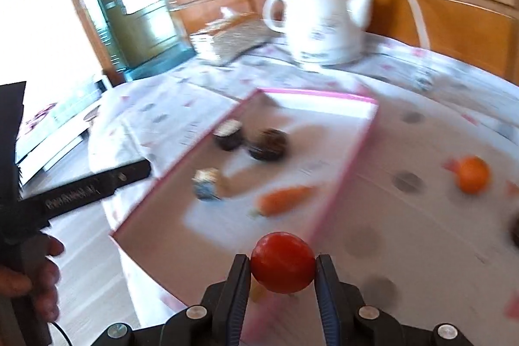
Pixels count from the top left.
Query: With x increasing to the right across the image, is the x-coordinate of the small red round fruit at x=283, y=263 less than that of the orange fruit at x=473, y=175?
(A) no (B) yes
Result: (B) yes
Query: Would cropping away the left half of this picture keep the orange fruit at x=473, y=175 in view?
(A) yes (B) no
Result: (A) yes
